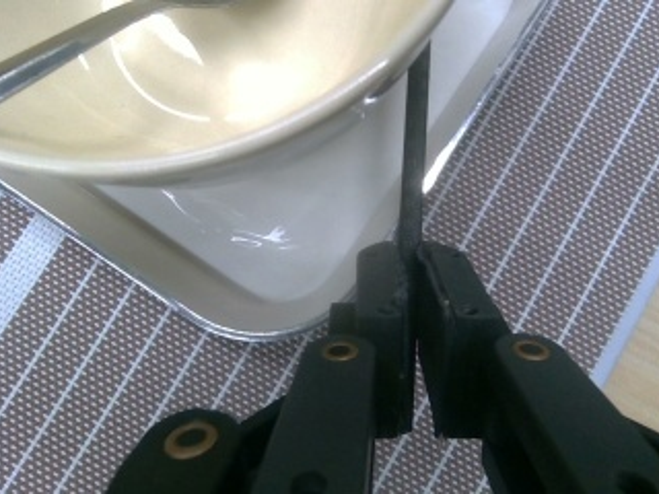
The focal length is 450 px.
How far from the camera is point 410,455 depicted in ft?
0.418

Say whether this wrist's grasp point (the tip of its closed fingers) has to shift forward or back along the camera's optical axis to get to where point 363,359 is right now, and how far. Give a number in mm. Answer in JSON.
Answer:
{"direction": "back", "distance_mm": 44}

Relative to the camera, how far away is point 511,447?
63mm

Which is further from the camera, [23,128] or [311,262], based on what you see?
[311,262]

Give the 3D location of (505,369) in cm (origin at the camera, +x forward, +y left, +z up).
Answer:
(6.3, -2.6, -1.8)

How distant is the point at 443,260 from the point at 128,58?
3.83 inches

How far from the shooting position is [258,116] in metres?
0.124

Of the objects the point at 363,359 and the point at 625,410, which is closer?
the point at 363,359

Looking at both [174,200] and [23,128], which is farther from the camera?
[174,200]

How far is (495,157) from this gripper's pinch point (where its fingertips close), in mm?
52

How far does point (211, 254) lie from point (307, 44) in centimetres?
6.5

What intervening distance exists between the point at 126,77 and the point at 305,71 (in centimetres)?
4.6

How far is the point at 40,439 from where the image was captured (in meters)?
0.133

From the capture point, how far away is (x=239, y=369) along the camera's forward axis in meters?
0.132

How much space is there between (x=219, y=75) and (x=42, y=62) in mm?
51

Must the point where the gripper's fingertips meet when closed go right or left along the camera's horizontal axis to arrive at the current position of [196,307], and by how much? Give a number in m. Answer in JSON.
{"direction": "left", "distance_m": 0.052}

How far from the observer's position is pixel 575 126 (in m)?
0.132

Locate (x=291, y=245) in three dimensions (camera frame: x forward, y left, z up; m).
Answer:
(0.133, 0.011, 0.000)

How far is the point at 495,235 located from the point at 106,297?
116 mm

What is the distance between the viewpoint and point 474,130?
0.134 m

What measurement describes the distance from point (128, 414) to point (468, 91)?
138 millimetres

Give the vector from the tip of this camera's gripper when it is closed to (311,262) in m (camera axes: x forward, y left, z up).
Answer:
(0.021, 0.023, 0.002)

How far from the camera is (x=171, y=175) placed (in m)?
0.066

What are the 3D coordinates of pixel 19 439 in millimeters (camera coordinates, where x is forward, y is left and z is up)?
(133, 87, -54)

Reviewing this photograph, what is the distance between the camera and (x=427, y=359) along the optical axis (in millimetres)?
84
